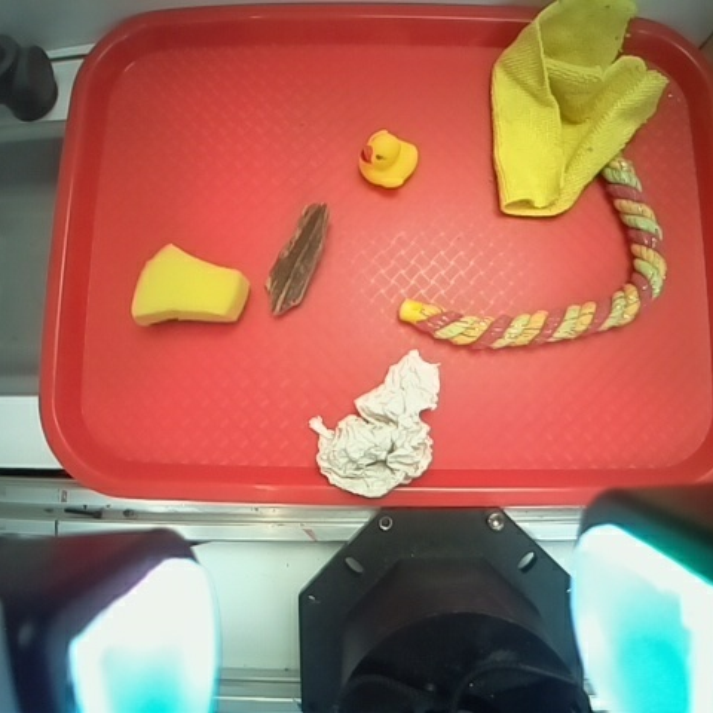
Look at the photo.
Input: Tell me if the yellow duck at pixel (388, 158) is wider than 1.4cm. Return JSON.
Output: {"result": true}
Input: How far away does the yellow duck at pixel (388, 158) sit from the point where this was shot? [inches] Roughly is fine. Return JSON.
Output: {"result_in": 11}
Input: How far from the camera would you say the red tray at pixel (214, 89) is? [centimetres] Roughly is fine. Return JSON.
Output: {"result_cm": 29}
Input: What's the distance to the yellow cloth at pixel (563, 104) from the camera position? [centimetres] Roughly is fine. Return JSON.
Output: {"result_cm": 28}
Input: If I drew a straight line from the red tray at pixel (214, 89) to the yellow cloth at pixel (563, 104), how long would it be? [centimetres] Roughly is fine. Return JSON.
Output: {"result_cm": 21}
